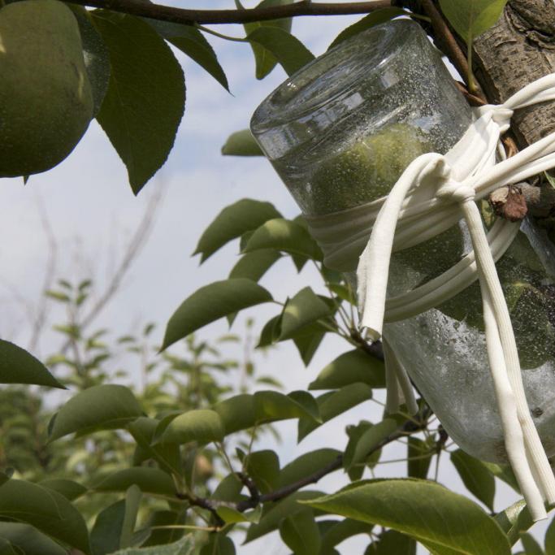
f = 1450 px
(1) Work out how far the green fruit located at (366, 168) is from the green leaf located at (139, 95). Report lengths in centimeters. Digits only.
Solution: 13.3
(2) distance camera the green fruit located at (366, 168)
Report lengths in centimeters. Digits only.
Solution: 64.5
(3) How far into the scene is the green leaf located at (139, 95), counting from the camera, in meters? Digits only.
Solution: 0.704
